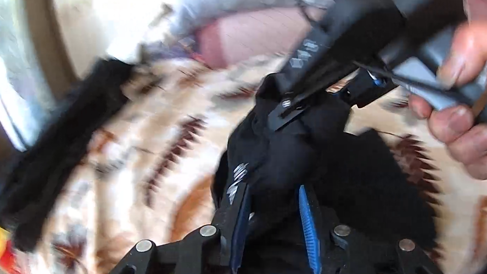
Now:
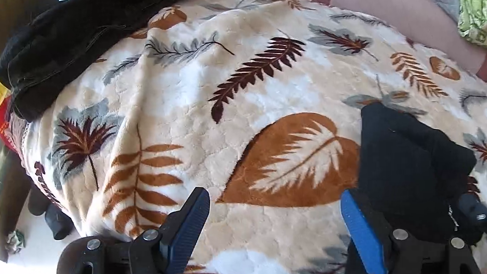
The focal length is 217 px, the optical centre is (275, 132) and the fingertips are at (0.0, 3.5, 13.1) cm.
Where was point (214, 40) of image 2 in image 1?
[137, 148]
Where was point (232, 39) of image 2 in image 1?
[149, 140]
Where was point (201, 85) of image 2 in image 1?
[136, 186]
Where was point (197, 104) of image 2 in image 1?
[136, 201]
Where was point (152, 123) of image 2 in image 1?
[110, 224]
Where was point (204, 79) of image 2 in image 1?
[137, 181]
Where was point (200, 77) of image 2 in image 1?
[134, 181]
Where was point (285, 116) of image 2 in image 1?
[197, 182]
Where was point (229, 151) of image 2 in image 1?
[162, 224]
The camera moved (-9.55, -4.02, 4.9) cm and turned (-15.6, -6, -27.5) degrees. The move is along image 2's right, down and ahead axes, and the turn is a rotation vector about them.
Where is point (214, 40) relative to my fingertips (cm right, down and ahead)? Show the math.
In image 1: (137, 148)
Lens distortion: too large to triangulate
Estimated depth ≈ 29.5 cm
Right of the camera ≈ -9.1 cm
Down from the camera ≈ -13.8 cm
From the fingertips = (right, down, depth) - fingertips = (-9.1, -13.8, 29.5) - (0.0, 3.5, 13.1) = (-9.1, -17.3, 16.4) cm
Between the fingers? no
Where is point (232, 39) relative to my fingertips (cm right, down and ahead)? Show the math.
In image 1: (149, 140)
Lens distortion: too large to triangulate
Estimated depth ≈ 31.2 cm
Right of the camera ≈ -6.6 cm
Down from the camera ≈ -14.6 cm
From the fingertips = (right, down, depth) - fingertips = (-6.6, -14.6, 31.2) - (0.0, 3.5, 13.1) = (-6.6, -18.1, 18.1) cm
Between the fingers? no
